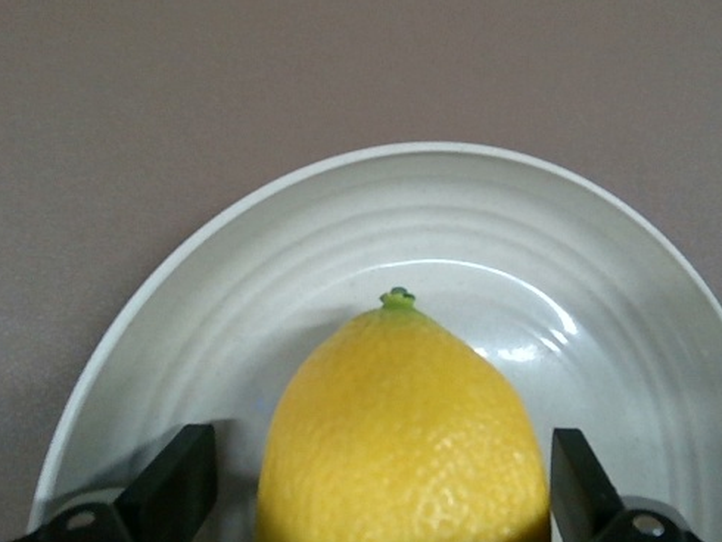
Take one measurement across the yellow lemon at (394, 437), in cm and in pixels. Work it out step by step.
True size ≈ 5.5 cm
Edge pixels: (268, 437), (535, 437)
Size in pixels = 535 - 268 = 267 px
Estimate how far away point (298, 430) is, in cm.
11.1
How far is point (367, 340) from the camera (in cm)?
12.0
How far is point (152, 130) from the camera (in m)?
0.163
